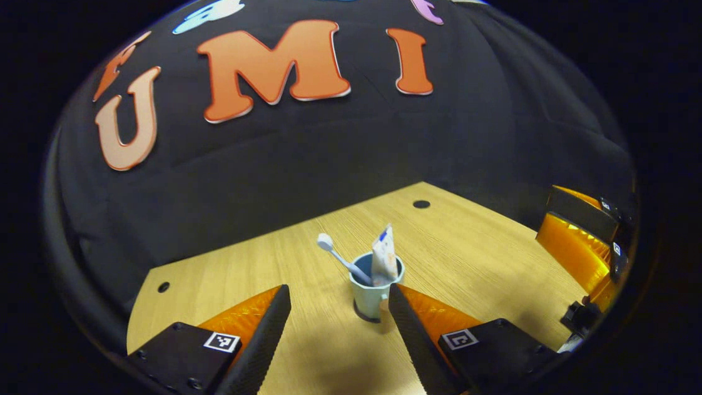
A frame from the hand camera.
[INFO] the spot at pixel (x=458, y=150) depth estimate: 28 inches
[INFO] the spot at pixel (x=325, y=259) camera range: 17 inches
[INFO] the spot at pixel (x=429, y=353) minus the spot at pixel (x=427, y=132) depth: -24 inches
